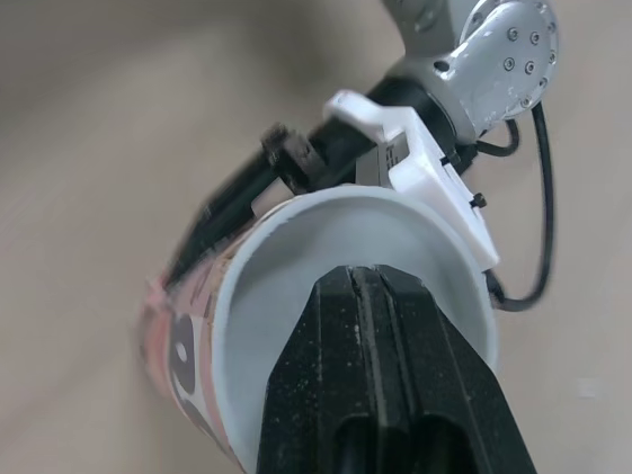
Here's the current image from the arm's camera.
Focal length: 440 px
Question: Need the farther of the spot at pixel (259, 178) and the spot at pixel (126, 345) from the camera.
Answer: The spot at pixel (126, 345).

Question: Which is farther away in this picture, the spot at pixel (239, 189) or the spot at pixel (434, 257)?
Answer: The spot at pixel (239, 189).

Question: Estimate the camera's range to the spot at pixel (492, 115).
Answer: About 18.4 cm.

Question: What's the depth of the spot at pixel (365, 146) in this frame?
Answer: About 16.9 cm.

